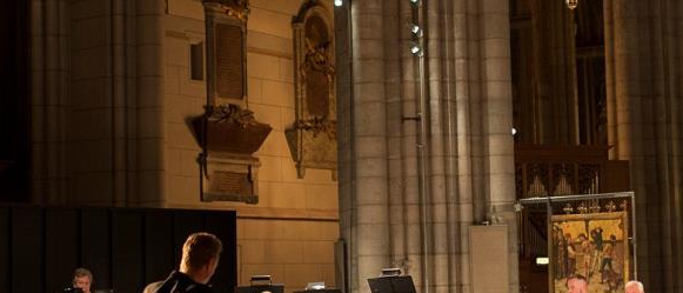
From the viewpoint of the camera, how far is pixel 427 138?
50.9 feet

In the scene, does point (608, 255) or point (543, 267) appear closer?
point (608, 255)

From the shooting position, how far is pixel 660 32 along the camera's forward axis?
20450 mm

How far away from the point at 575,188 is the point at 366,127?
263 inches

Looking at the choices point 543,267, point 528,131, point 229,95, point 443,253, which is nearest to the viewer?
point 443,253

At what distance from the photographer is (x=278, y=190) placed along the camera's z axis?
1914cm

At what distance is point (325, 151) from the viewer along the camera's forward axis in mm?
19869

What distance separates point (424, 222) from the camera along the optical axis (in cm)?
1536

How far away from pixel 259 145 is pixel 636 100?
559 centimetres

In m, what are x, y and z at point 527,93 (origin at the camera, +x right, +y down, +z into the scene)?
(3.97, -1.13, 30.20)

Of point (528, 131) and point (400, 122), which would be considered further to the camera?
point (528, 131)

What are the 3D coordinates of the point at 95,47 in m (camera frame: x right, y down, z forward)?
(-2.94, -1.18, 17.14)

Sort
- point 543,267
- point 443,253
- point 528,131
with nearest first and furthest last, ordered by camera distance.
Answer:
point 443,253, point 543,267, point 528,131

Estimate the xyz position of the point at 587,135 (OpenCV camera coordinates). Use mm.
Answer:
(5719, -247, 32802)

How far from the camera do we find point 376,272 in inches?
602

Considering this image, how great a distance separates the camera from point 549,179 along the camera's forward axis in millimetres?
21400

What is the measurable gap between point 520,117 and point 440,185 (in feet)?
49.5

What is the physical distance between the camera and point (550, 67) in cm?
3027

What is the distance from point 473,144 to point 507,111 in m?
0.63

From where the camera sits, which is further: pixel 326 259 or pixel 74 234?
pixel 326 259

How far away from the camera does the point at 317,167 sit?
1983cm

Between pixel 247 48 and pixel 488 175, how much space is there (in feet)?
15.0

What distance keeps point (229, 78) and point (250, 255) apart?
92.2 inches
